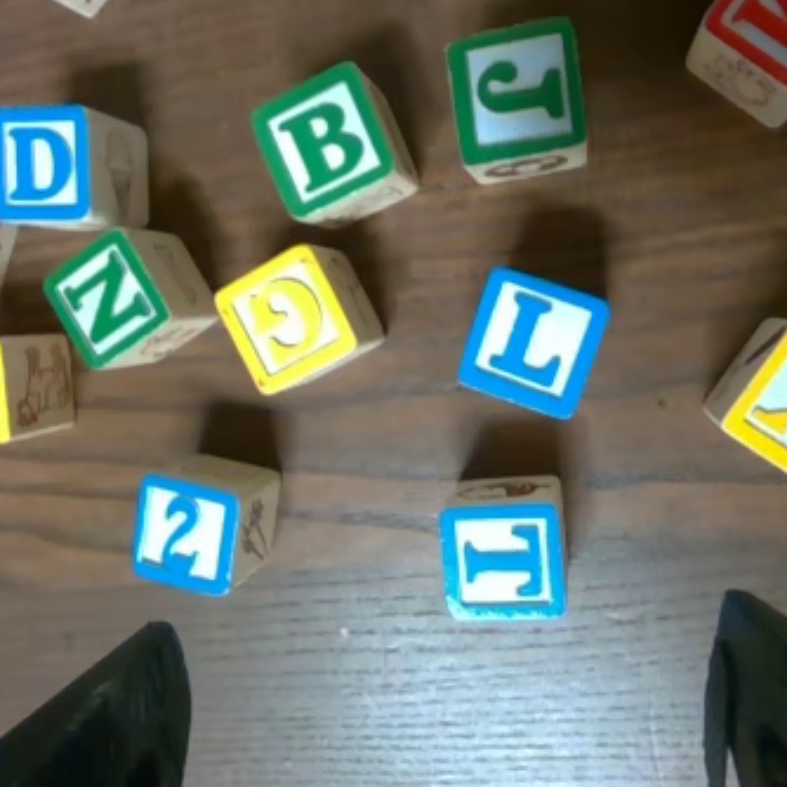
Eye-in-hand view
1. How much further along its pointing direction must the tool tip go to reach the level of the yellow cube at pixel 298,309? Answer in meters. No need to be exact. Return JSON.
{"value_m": 0.11}
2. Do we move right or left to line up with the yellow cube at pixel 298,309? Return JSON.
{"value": "left"}
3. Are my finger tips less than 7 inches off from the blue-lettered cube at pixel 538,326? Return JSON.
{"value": true}
